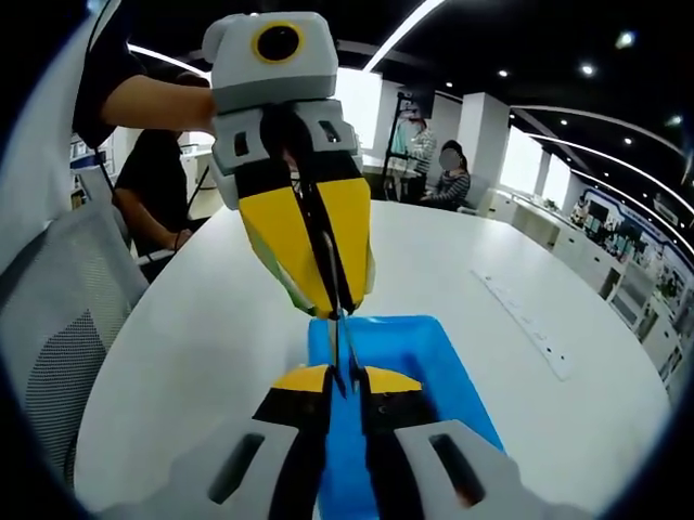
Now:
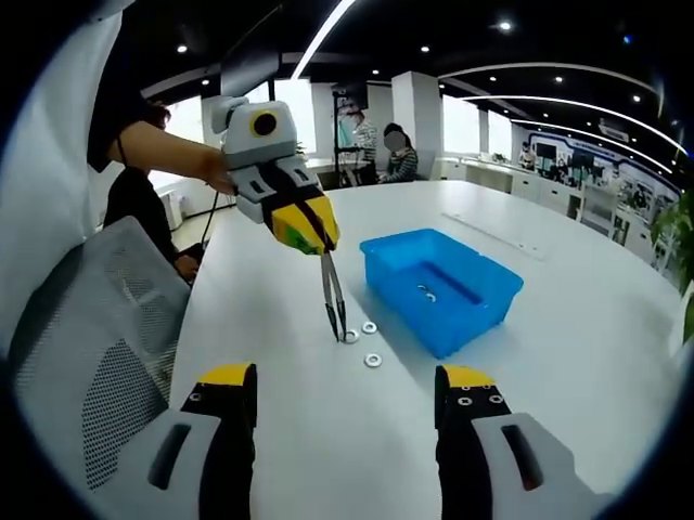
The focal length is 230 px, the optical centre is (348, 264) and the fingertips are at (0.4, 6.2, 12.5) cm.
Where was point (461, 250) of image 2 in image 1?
[452, 363]
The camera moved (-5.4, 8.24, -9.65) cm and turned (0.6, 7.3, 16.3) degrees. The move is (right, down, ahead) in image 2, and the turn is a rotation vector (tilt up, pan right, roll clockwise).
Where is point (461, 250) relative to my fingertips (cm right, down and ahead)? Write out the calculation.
Match in image 1: (452, 363)
Lens distortion: too large to triangulate
Depth ≈ 26.7 cm
Right of the camera ≈ 14.4 cm
Down from the camera ≈ -1.8 cm
From the fingertips = (right, down, depth) - fingertips = (14.4, -1.8, 26.7) - (0.4, 6.2, 12.5) = (14.0, -8.0, 14.2) cm
Would closing now pinch that exact spot? no
